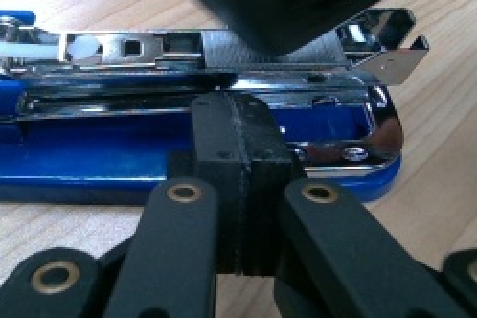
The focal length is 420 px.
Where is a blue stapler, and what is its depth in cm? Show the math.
Position in the image: (56, 108)
Edge pixels: (100, 202), (102, 32)
Apparent span = sqrt((102 - 100)^2 + (202 - 32)^2) = 170 px
Actual span: about 4.4 cm
Depth = focal length * actual span / apparent span = 420 * 4.4 / 170 = 10.9 cm
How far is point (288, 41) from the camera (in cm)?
8.6
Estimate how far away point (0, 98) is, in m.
0.10
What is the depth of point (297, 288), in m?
0.06
